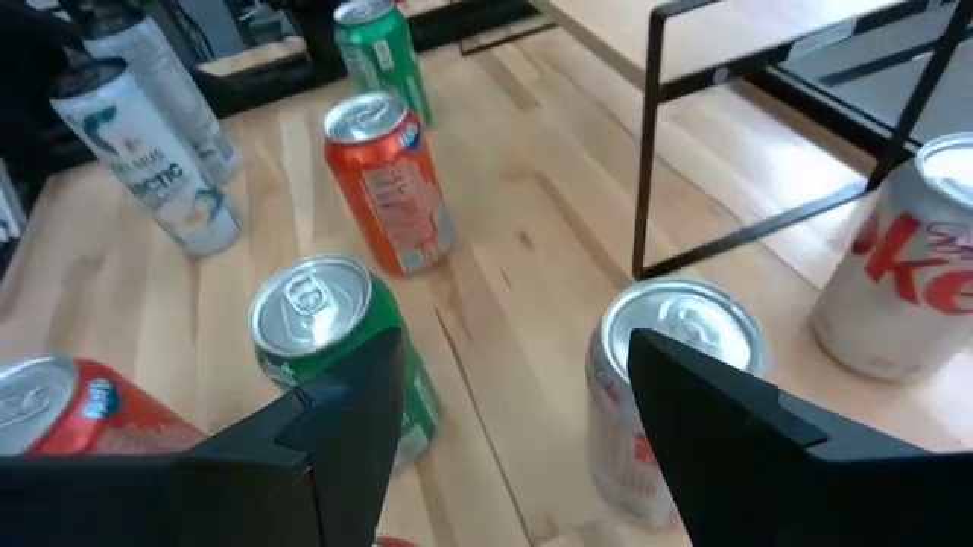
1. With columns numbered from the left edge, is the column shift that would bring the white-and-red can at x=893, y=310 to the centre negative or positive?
Negative
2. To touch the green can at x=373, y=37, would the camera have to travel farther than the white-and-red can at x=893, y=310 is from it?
Yes
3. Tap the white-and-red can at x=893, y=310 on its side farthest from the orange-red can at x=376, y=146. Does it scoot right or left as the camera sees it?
Left
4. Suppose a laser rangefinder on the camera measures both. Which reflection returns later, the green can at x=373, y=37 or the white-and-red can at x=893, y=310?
The green can
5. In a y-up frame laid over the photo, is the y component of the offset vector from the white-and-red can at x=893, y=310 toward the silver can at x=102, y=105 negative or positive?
Positive
